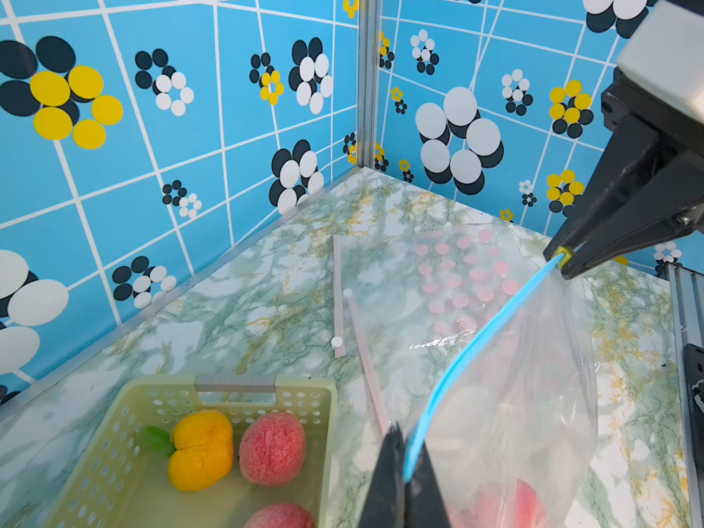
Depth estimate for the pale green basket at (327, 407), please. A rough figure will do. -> About 41 centimeters
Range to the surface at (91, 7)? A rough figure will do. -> About 42 centimeters
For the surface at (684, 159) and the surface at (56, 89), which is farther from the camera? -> The surface at (56, 89)
